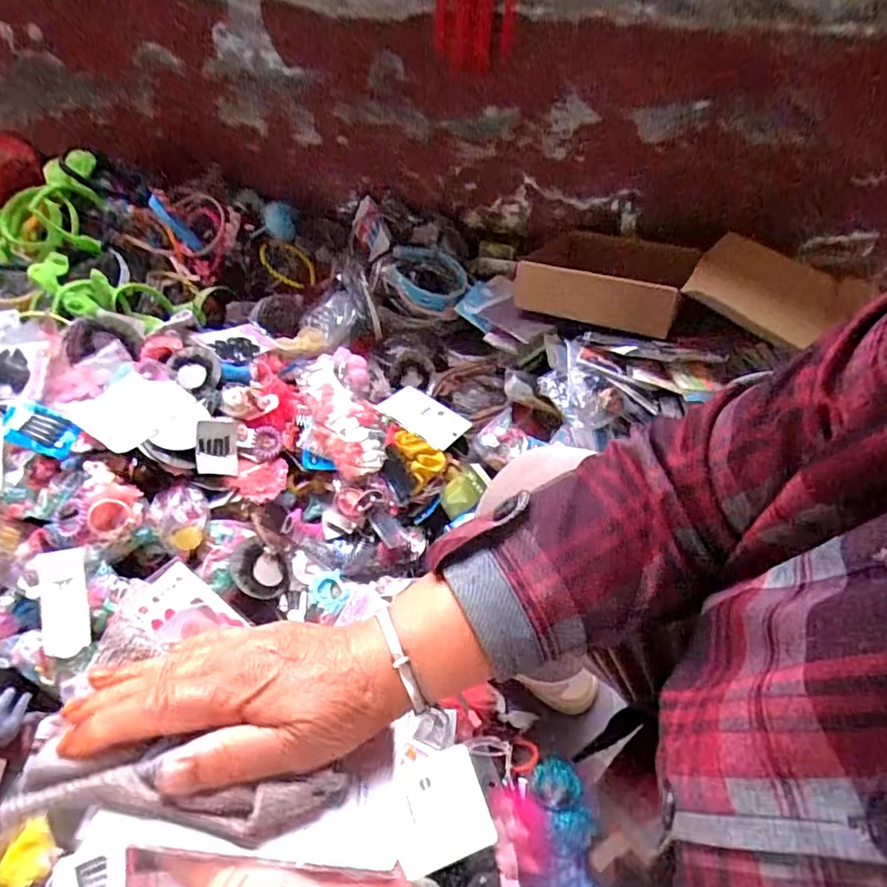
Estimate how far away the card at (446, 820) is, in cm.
59.7
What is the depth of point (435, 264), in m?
1.051
